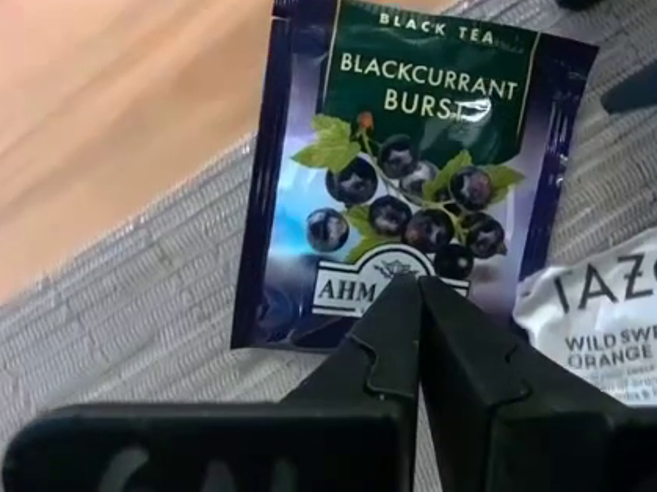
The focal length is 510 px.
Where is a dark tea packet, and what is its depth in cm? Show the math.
Location: (417, 113)
Opposite edges: (254, 165), (552, 219)
Size in pixels = sqrt((552 - 254)^2 + (219 - 165)^2) = 303 px
Real size: about 6.4 cm
Distance from the camera = focal length * real size / size in pixels = 510 * 6.4 / 303 = 10.8 cm
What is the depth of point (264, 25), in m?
0.104
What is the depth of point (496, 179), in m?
0.107
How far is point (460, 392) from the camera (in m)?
0.072
